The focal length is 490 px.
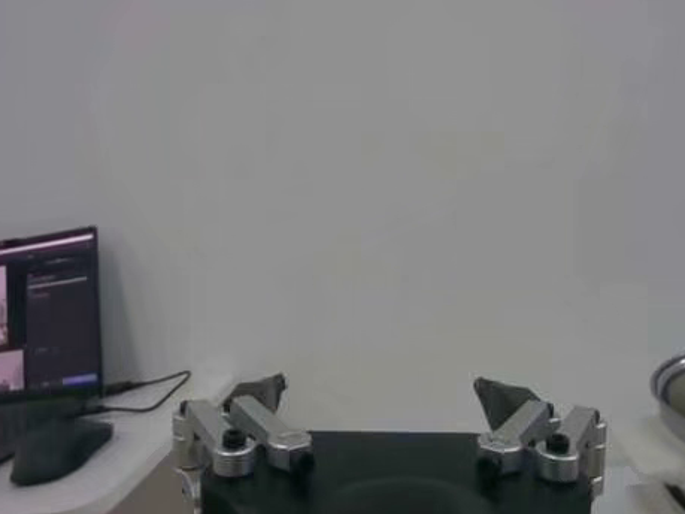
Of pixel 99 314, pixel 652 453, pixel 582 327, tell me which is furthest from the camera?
pixel 99 314

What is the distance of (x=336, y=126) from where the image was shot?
715 mm

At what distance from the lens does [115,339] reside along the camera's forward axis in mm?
769

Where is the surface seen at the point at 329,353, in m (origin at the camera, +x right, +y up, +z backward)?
(-0.019, -0.142, -0.723)

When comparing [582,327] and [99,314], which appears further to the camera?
[99,314]

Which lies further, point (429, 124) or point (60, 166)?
point (60, 166)

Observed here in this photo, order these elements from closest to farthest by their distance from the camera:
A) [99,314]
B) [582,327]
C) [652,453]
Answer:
1. [652,453]
2. [582,327]
3. [99,314]

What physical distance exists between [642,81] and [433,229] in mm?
342

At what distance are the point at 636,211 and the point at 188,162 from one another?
0.642m

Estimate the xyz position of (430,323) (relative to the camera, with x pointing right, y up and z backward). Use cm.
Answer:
(12.7, -9.5, -70.1)

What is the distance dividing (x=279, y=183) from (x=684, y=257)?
0.571 meters

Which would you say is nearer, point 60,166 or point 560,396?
point 560,396

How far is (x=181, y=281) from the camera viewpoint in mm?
753

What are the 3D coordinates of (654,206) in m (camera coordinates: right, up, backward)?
(0.424, 0.068, -0.651)

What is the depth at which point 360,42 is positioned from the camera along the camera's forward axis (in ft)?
2.322

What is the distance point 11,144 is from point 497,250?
76.0 cm

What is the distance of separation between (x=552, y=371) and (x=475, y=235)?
0.221 meters

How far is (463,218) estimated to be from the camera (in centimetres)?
69.1

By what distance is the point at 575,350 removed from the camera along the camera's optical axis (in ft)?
2.207

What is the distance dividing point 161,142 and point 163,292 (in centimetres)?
22.4

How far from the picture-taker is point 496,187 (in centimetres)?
68.4

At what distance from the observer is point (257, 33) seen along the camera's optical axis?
28.70 inches

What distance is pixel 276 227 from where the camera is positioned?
731 mm
